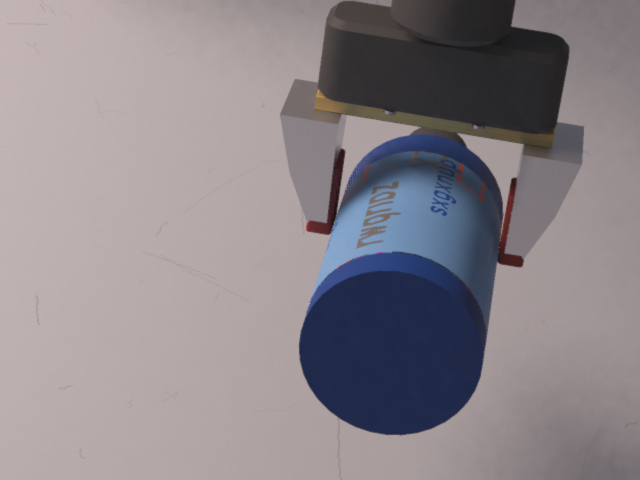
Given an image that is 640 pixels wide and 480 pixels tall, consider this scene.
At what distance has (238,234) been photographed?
0.989m

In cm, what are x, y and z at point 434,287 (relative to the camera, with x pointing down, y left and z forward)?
(1.7, -4.0, 73.5)

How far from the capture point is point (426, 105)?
2.596 feet

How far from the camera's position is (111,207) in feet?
3.195

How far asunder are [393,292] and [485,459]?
0.215 meters

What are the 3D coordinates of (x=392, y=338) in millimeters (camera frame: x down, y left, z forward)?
(35, -26, 746)

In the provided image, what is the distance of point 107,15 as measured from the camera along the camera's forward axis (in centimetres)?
107.9

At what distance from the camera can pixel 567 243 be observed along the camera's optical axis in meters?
1.065

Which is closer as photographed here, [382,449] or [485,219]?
[485,219]

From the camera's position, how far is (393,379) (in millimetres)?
752

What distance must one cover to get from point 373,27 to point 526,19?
434mm

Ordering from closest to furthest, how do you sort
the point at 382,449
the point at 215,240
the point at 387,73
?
the point at 387,73
the point at 382,449
the point at 215,240

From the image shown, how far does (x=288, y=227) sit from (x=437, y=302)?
27.4 cm

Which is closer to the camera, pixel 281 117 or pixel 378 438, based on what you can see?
pixel 281 117

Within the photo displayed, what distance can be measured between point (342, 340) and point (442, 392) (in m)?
0.040

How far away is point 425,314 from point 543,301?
11.58 inches

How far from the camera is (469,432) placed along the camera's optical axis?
94.2cm

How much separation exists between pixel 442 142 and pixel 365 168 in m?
0.033

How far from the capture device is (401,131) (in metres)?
1.088

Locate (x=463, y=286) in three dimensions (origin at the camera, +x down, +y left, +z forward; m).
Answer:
(0.016, -0.051, 0.748)

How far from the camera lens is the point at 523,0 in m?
1.217

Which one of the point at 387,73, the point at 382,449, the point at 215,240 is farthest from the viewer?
the point at 215,240
